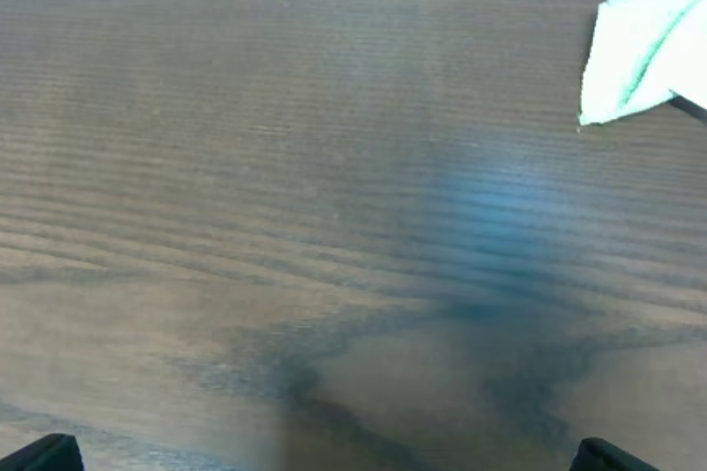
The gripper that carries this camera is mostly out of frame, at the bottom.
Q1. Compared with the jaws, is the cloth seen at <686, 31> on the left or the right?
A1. right

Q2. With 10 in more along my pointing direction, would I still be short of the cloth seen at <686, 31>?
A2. Nope.

